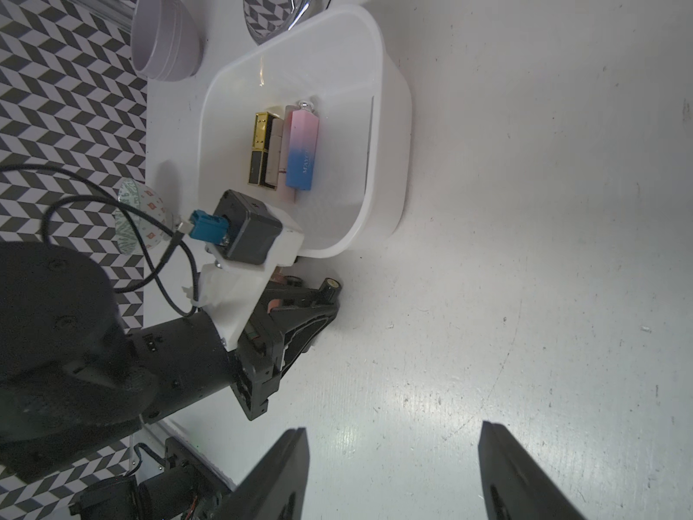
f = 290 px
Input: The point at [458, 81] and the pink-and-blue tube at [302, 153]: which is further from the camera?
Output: pink-and-blue tube at [302, 153]
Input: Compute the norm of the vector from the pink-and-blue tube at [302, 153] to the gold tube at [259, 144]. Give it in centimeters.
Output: 6.7
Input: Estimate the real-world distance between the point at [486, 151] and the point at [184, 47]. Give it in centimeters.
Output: 47.0
